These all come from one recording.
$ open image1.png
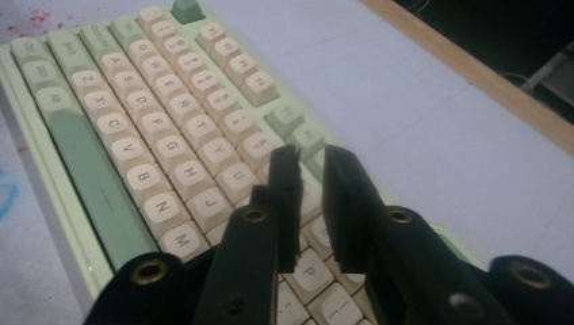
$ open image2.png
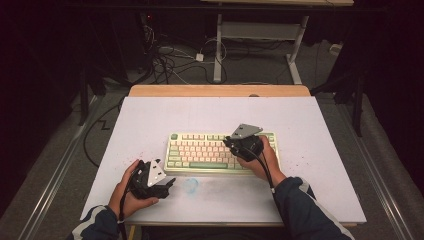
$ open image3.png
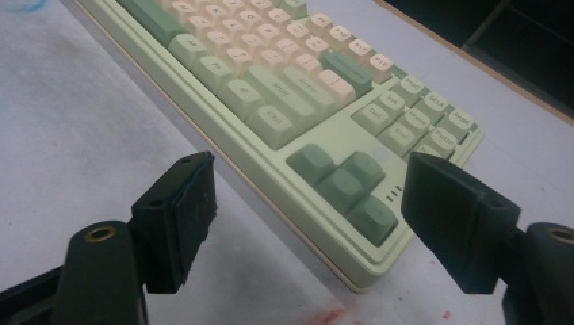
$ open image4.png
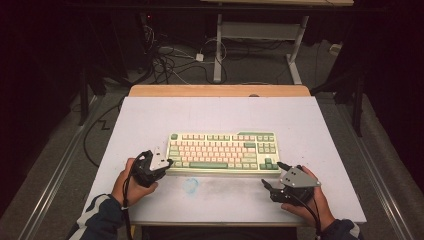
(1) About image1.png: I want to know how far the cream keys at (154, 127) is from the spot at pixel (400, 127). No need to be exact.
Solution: 184 mm
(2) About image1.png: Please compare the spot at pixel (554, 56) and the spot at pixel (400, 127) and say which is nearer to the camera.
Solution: The spot at pixel (400, 127)
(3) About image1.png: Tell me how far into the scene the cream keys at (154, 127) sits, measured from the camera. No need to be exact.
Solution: 156 mm
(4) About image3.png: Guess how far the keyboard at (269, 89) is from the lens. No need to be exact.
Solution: 162 mm
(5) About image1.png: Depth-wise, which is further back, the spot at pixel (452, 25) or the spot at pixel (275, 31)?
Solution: The spot at pixel (452, 25)
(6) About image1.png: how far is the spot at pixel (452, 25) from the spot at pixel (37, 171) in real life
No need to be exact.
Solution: 1745 mm
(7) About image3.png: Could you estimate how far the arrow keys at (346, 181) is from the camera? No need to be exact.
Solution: 135 mm
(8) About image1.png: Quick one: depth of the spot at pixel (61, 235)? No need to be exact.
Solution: 145 mm
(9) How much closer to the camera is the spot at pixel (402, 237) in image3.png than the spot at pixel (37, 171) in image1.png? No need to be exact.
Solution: 26 mm
